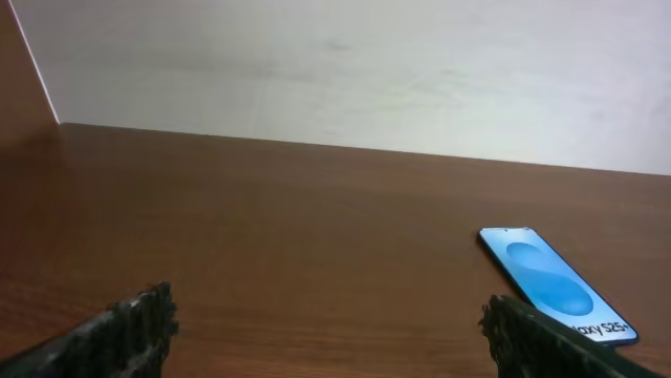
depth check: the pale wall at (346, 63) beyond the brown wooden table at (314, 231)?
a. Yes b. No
a
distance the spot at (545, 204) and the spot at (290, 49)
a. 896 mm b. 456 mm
b
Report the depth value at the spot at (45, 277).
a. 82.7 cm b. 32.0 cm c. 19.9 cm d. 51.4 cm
b
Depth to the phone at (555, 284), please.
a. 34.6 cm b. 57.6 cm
a
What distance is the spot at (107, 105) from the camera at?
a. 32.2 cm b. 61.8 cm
b
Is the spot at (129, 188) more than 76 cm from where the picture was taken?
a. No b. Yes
a
